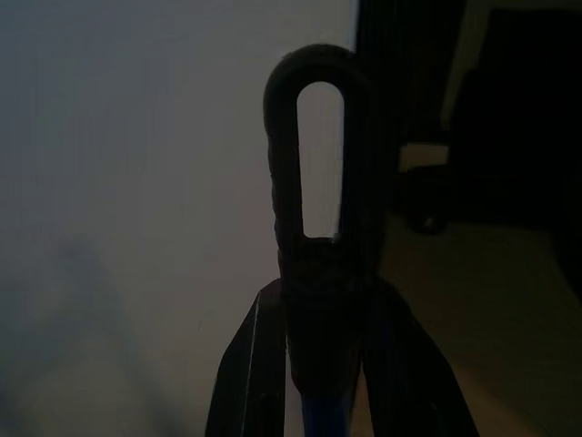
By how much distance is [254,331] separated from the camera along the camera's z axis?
79 mm

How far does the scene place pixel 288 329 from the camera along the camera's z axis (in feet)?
0.302

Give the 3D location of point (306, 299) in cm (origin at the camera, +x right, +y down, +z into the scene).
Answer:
(0.3, 2.0, 8.6)

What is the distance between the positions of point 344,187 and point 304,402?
71 millimetres

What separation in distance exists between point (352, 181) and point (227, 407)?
0.163ft

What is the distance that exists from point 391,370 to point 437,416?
0.037 ft

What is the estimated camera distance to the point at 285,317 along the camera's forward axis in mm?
84

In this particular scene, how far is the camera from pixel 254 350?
0.250ft

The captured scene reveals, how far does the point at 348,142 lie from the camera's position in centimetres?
7.5

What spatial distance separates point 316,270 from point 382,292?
0.057ft

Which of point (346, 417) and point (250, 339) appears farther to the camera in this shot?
point (346, 417)

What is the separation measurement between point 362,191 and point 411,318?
3.1 centimetres

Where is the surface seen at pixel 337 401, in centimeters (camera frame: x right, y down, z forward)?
(1.4, 5.7, 10.9)

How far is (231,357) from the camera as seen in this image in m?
0.076

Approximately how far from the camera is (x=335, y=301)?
8.5 centimetres

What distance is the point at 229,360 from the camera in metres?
0.076

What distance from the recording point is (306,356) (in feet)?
0.317

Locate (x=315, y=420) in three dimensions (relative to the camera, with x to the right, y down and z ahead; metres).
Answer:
(0.007, 0.064, 0.112)

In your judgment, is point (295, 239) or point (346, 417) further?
point (346, 417)

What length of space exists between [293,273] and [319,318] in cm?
1.3
